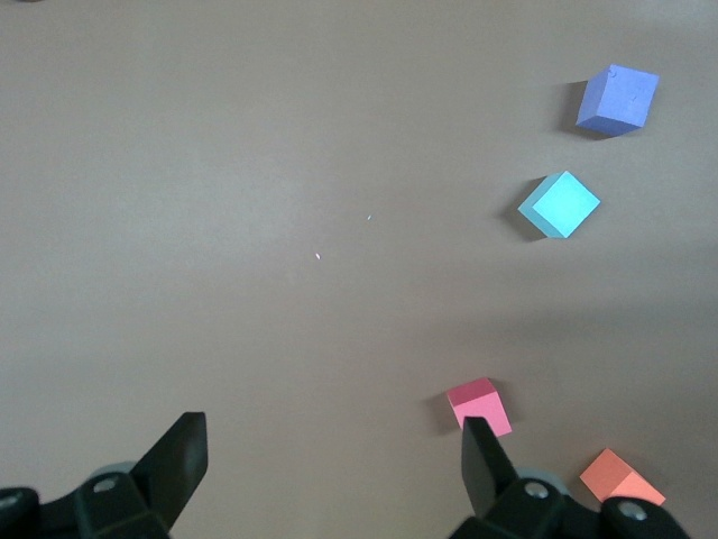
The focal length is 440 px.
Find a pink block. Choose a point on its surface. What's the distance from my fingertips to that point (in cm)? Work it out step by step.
Where the fingertips would meet: at (335, 438), depth ≈ 16.4 cm
Pink block: at (475, 399), depth ≈ 56.4 cm
Forward = object depth − fingertip depth = 56.4 − 16.4 = 40.0 cm
Right of the fingertips ≈ 15.7 cm
Down from the fingertips ≈ 10.0 cm
Distance = √(forward² + right² + down²) = √(40.0² + 15.7² + 10.0²) = 44.1 cm
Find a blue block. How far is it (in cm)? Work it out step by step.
Position in the image: (614, 109)
Opposite edges: (607, 133), (627, 68)
Span in the image = √((627 − 607)² + (133 − 68)²) = 68 px
True span ≈ 8.1 cm
Distance from the camera = focal length × true span / span in the image = 440 × 8.1 / 68 = 52.4 cm
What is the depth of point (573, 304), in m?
0.609
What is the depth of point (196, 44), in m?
0.585
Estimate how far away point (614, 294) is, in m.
0.607
